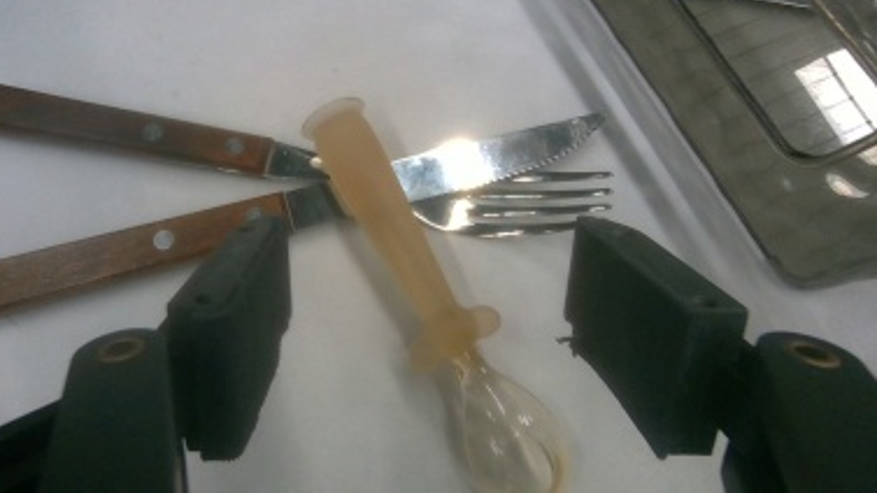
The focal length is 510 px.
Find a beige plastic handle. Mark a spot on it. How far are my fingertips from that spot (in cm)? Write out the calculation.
Where the fingertips would meet: at (423, 243), depth ≈ 11.2 cm
Beige plastic handle: at (338, 126), depth ≈ 15.1 cm
Ahead = object depth - fingertip depth = 15.1 - 11.2 = 3.9 cm
Right of the fingertips ≈ -2.2 cm
Down from the fingertips ≈ -3.3 cm
Total distance = sqrt(ahead^2 + right^2 + down^2) = sqrt(3.9^2 + (-2.2)^2 + (-3.3)^2) = 5.6 cm
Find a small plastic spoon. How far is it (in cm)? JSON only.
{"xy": [515, 452], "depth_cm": 14.2}
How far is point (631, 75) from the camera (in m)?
0.182
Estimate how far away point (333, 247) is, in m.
0.160
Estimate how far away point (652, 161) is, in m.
0.172
